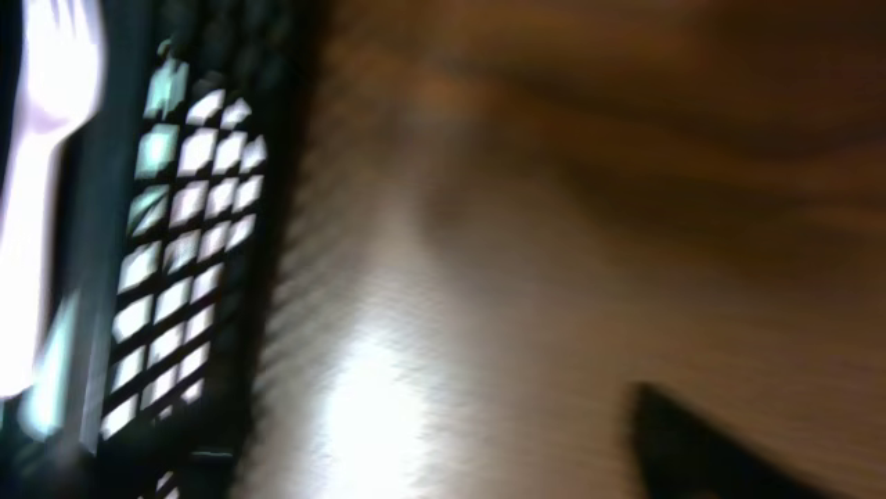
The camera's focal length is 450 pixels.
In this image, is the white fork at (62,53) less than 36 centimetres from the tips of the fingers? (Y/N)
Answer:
Y.
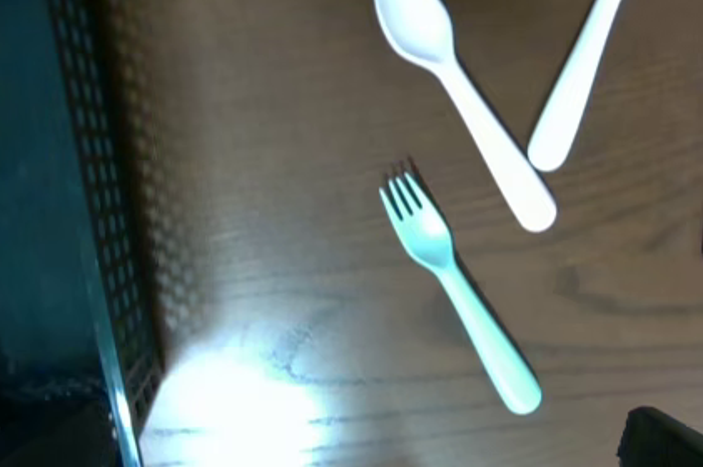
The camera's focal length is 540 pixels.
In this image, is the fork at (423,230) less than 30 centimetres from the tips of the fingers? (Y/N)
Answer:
Y.
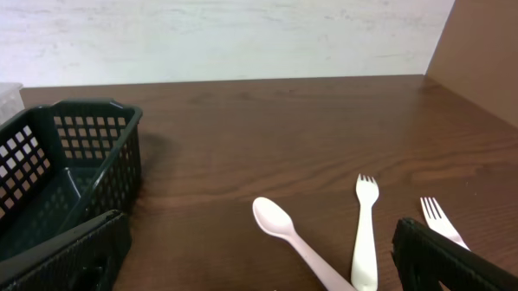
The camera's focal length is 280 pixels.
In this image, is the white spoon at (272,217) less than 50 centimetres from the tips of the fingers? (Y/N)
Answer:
Y.
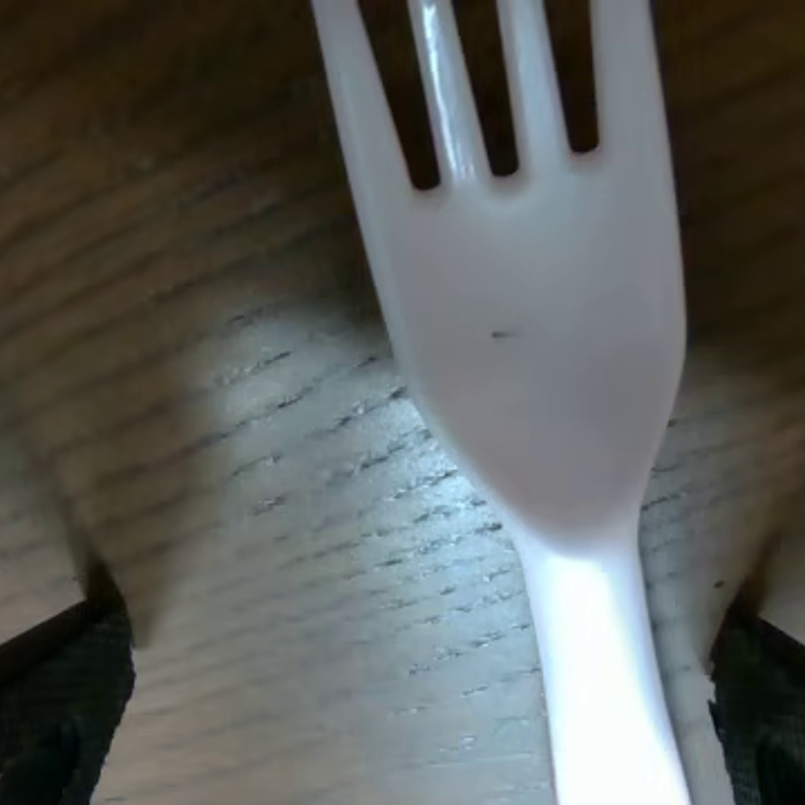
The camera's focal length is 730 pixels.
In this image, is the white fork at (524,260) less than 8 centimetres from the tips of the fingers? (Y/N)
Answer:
Y.
